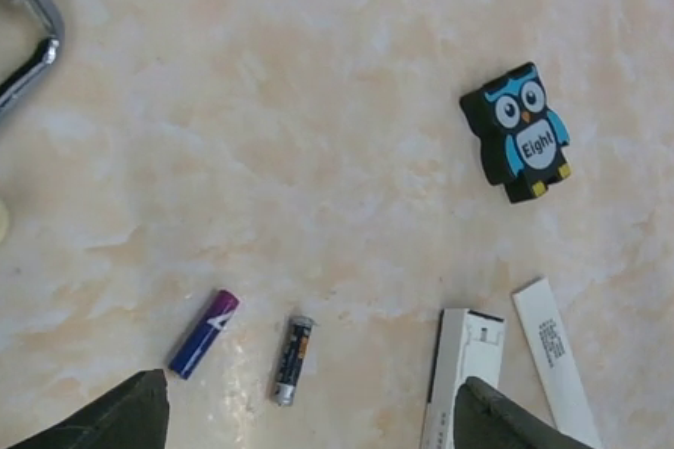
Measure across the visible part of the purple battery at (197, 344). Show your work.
True size ≈ 4.2 cm
Endpoints: (177, 374), (232, 294)
Size in pixels = √((232 - 177)² + (374 - 294)²) = 97 px
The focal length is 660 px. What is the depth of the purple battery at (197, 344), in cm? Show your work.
Distance = focal length · true size / size in pixels = 660 · 4.2 / 97 = 28.6 cm
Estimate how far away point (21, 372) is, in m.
0.260
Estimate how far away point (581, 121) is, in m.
0.414
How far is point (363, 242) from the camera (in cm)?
33.6
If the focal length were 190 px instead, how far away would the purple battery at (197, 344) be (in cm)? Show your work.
Distance = focal length · true size / size in pixels = 190 · 4.2 / 97 = 8.2 cm
